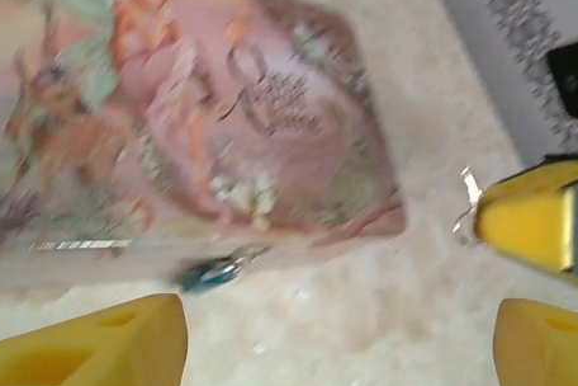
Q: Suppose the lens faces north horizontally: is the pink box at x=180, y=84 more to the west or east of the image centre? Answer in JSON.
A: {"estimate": "west"}
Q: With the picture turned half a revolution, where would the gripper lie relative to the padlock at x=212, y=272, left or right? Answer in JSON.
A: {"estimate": "left"}
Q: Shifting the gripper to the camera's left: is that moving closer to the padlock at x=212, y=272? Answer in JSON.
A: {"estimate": "yes"}
